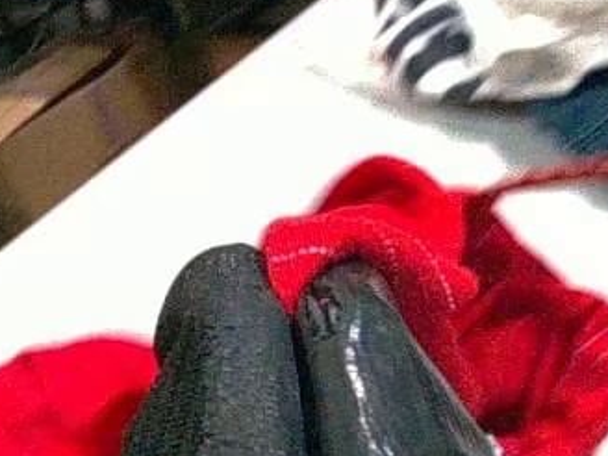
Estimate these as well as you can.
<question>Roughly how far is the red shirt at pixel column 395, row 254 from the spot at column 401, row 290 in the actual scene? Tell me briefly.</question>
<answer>I get 0.2 inches.</answer>
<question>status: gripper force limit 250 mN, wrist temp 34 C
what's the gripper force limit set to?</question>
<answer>250 mN</answer>
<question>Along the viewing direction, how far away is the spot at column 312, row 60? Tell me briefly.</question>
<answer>Approximately 31.5 inches.</answer>
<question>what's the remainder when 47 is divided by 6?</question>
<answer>The remainder is 5.</answer>
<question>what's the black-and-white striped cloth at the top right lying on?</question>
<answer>The striped cloth is lying on a white surface.</answer>
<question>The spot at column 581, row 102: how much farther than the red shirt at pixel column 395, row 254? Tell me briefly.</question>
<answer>My estimate is 17.1 inches.</answer>
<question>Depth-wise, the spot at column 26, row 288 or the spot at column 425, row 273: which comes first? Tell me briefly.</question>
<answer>I'd say the spot at column 425, row 273.</answer>
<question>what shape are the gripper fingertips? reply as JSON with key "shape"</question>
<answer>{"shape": "rounded"}</answer>
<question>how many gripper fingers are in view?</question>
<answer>Two fingers</answer>
